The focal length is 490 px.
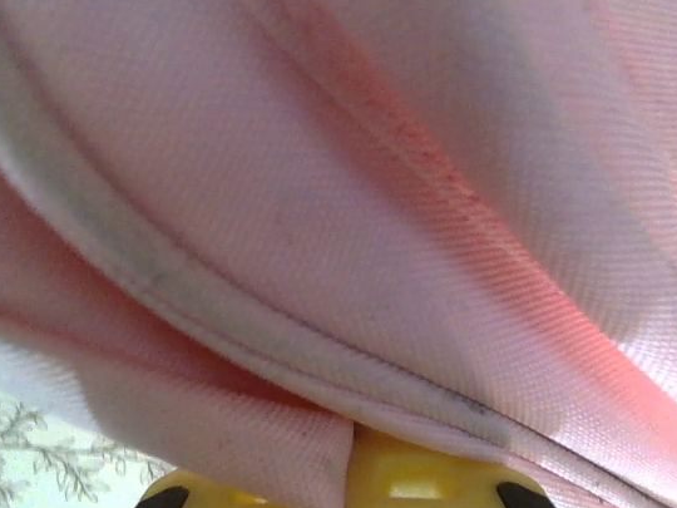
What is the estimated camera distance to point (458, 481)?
0.217 feet

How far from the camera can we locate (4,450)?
12.6 centimetres

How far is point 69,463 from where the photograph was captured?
5.32 inches

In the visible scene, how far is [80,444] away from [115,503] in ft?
0.076

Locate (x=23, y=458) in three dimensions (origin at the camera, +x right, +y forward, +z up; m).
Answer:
(-0.084, 0.129, -0.055)

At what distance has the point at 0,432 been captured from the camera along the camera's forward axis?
0.409 ft

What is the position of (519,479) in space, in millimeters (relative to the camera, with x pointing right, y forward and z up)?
(24, 65, -30)

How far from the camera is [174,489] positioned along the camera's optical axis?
0.207ft

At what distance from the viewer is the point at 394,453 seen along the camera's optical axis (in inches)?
2.86

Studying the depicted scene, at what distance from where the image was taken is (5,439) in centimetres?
12.6

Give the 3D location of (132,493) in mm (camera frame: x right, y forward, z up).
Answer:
(-62, 146, -72)

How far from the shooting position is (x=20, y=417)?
0.126m

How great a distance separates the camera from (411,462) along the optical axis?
0.072 meters
